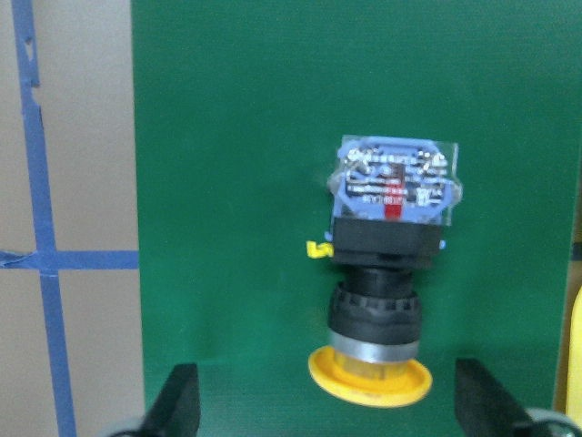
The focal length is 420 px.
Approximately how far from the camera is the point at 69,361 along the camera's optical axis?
0.229 m

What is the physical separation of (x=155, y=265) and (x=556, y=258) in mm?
137

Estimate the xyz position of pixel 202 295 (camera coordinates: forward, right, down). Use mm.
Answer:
(149, -32, 27)

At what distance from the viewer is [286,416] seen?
0.154 m

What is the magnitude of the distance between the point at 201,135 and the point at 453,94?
8.4 centimetres

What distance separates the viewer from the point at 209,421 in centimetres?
15.5

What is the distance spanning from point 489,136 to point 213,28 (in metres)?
0.096

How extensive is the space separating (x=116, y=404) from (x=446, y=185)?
0.209 m

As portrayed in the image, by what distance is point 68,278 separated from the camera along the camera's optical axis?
0.222 metres

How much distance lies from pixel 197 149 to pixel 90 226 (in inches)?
4.28

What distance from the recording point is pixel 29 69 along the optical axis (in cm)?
20.8

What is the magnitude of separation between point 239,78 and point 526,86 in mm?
93

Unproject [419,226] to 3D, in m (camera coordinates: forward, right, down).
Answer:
(0.125, 0.037, 0.002)

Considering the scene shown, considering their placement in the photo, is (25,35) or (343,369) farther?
(25,35)

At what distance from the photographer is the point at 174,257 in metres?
0.147

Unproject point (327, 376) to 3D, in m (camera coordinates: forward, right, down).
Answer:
(0.133, 0.011, 0.050)

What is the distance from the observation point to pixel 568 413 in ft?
0.646

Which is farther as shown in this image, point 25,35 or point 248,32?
point 25,35

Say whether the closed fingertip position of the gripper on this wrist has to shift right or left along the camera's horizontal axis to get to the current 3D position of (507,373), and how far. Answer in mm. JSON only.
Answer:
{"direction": "right", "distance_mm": 64}

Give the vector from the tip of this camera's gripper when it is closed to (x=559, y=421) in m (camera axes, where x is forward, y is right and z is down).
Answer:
(0.035, 0.112, 0.037)

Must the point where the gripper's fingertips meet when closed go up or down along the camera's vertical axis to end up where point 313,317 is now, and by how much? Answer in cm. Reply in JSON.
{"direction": "up", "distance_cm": 2.3}

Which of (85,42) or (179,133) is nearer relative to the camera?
(179,133)

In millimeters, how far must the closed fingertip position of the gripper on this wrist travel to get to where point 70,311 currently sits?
146

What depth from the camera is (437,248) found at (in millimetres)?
128

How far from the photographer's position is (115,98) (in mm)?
209
